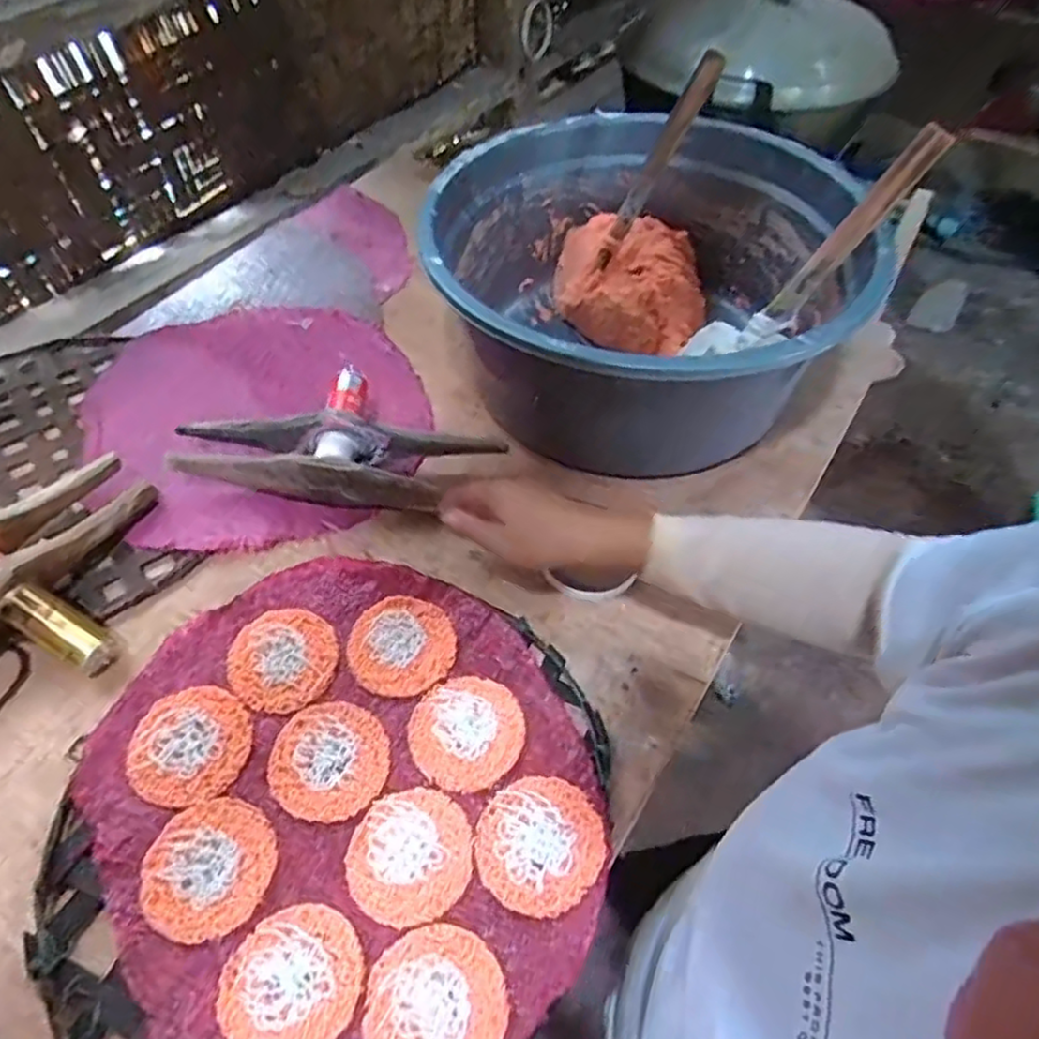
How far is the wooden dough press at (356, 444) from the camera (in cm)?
62.4
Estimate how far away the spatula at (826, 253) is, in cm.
59.8
